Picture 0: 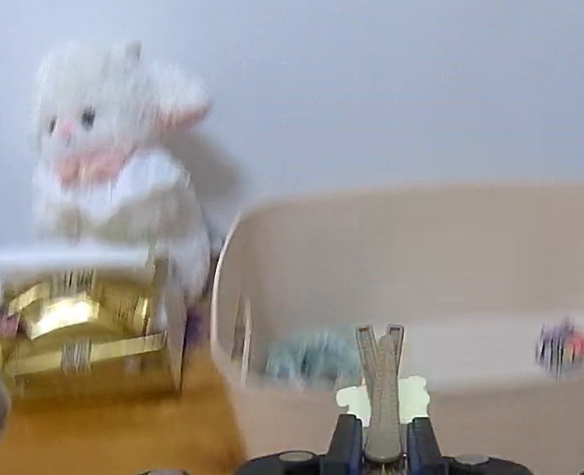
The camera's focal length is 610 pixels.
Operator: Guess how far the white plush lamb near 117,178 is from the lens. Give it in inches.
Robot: Roughly 18 inches.
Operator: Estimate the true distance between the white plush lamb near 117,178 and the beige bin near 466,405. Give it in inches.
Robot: roughly 13 inches
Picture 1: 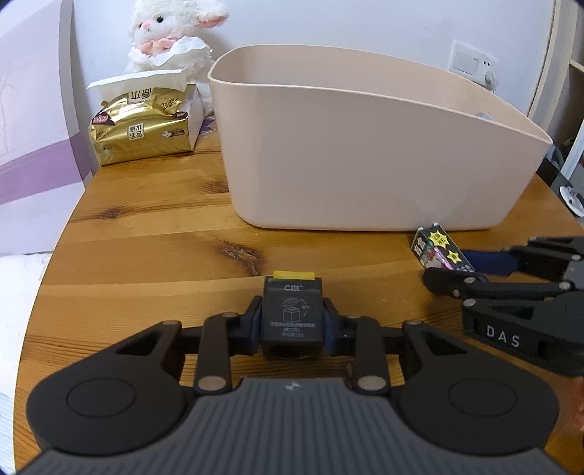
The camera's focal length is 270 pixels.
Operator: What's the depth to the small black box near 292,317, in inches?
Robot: 5 inches, roughly.
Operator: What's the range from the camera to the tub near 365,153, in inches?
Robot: Roughly 6 inches.
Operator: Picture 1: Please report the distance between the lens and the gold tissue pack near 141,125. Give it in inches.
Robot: 10 inches from the camera.
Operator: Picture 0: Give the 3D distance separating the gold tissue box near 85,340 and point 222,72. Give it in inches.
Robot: Straight line: 11 inches.
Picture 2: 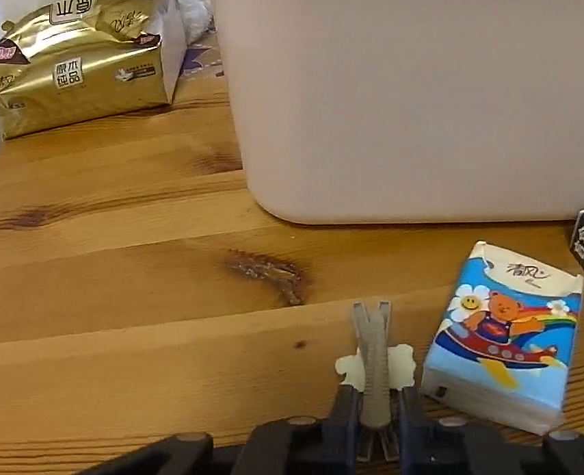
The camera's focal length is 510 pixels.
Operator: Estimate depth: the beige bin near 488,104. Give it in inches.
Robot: I'd say 7 inches.
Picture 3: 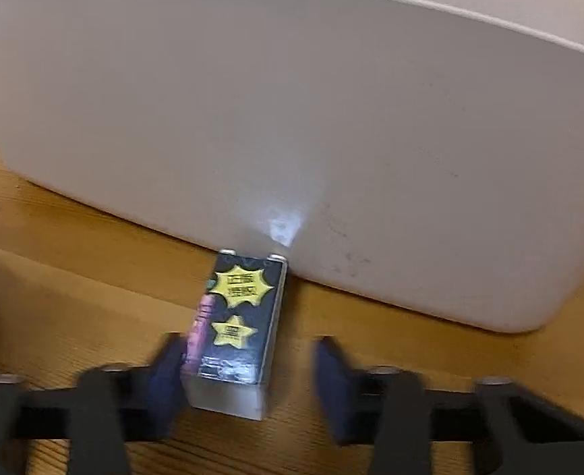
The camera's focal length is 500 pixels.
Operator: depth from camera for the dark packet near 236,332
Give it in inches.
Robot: About 6 inches.
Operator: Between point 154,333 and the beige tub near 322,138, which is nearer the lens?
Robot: That's the beige tub near 322,138.
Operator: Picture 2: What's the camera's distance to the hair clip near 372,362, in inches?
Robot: It's about 6 inches away.
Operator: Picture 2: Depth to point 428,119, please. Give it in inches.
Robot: The camera is 7 inches from point 428,119.
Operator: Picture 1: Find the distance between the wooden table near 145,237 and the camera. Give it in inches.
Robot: Roughly 8 inches.
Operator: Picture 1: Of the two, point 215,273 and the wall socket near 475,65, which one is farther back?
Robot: the wall socket near 475,65
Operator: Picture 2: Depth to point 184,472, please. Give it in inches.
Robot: About 3 inches from the camera.
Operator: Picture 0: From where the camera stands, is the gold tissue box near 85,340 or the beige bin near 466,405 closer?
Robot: That's the beige bin.
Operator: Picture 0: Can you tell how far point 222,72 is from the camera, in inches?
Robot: Close to 22 inches.
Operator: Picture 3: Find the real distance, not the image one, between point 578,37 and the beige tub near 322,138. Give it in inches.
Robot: That's roughly 8 inches.
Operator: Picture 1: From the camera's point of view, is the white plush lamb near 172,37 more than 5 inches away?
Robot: yes
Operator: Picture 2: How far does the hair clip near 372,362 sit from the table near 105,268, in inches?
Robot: I'd say 6 inches.
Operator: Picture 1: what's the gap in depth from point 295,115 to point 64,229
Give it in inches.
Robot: By about 3 inches.
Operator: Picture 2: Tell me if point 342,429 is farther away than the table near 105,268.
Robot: no
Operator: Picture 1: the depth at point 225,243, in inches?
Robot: 8 inches from the camera.
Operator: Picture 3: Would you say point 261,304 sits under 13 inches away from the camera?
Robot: yes
